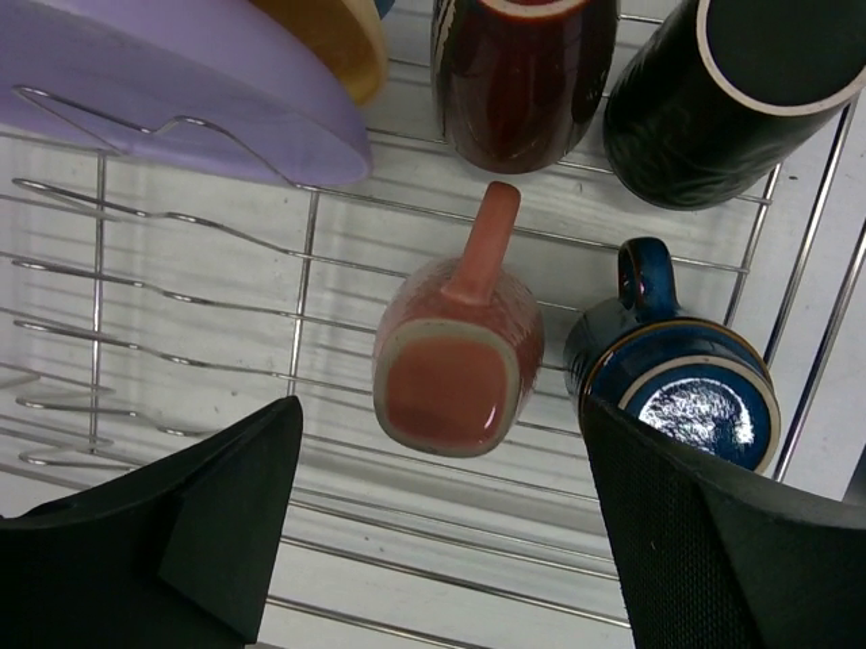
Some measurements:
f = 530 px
If the arms must not cross, with one working from the image's left and the other from its right, which object goes to the right arm, the blue cup at pixel <678, 371> or the brown cup at pixel <458, 352>? Return JSON. -> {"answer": "the blue cup"}
If I poke the blue cup at pixel <678, 371> on its right side, will it slide toward the centre of the photo? Return JSON. -> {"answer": "yes"}
For a narrow frame that holds only half the photo, right or left, which half should go in so the part of the rack at pixel <68, 453> is excluded? Return JSON. -> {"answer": "right"}
Which way do you tap the brown cup at pixel <458, 352>, right or left in this view, to close the gap between it and the black cup at pixel <738, 80>? Return JSON. -> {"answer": "right"}
If you had to point to where the black cup at pixel <738, 80> isn't, would you point right or left of centre? Return JSON. -> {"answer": "left"}
